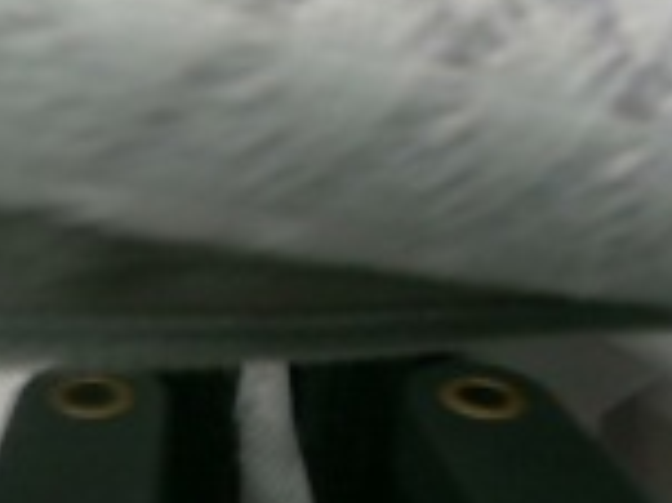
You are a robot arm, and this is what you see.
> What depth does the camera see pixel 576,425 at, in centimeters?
Around 7.4 centimeters.
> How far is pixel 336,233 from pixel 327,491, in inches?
Just about 1.0 inches.
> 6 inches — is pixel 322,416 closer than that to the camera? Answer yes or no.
yes
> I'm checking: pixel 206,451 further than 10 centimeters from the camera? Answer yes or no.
no
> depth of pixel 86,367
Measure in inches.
3.0 inches or so.
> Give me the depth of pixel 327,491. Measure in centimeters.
8.2 centimeters.
